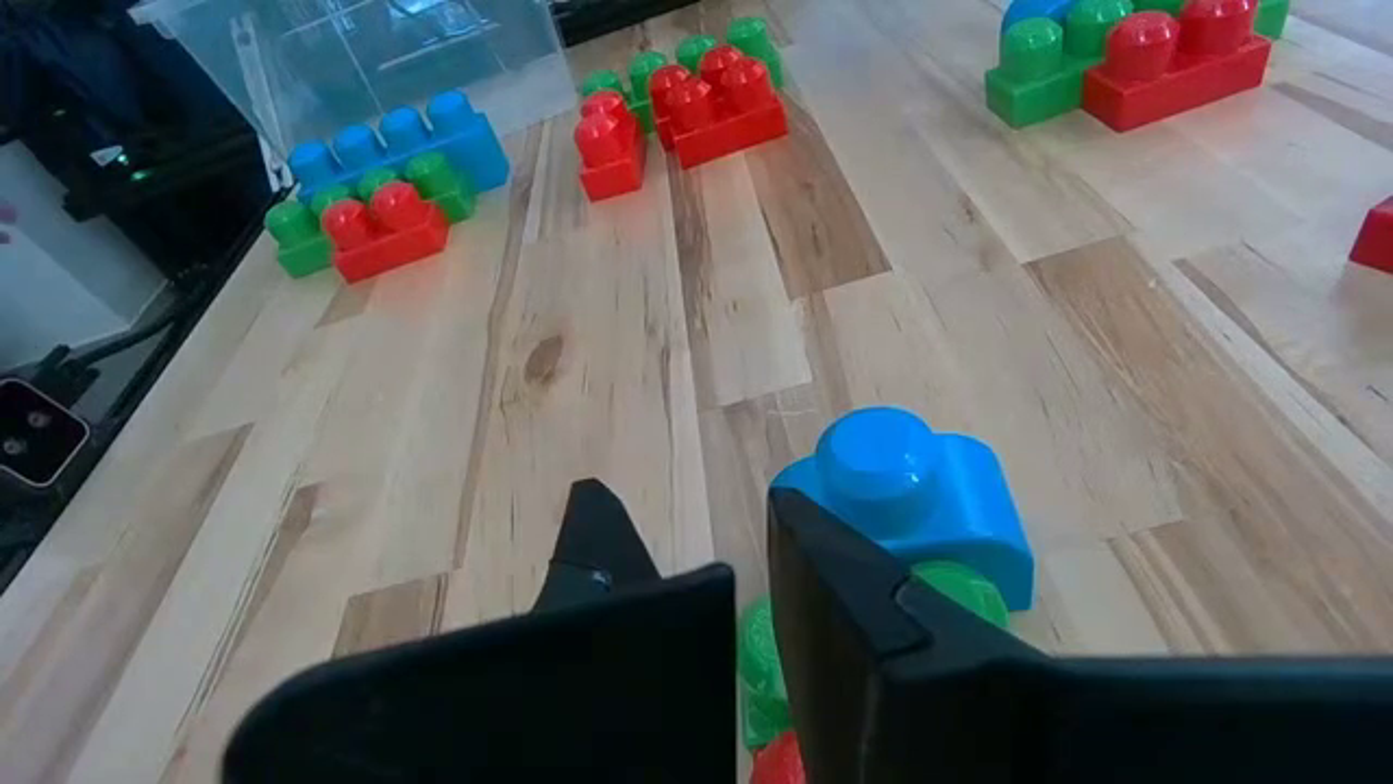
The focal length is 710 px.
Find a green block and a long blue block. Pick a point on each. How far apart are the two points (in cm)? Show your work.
Green block: at (292, 225), depth ≈ 42.7 cm
Long blue block: at (462, 133), depth ≈ 43.5 cm
Difference in the image plane ≈ 11.7 cm
Depth difference = 43.5 - 42.7 = 0.8 cm
Total distance = sqrt(difference in the image plane^2 + depth difference^2) = sqrt(11.7^2 + 0.8^2) = 11.7 cm
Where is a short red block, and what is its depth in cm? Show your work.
Pixel: (395, 231)
Edge pixels: (334, 246), (438, 208)
Size in the image = sqrt((438 - 334)^2 + (246 - 208)^2) = 111 px
Actual size ≈ 6.3 cm
Distance from the camera = focal length * actual size / size in the image = 710 * 6.3 / 111 = 40.3 cm
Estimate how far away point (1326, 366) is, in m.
0.201
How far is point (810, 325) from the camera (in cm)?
27.7
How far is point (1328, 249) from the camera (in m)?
0.230
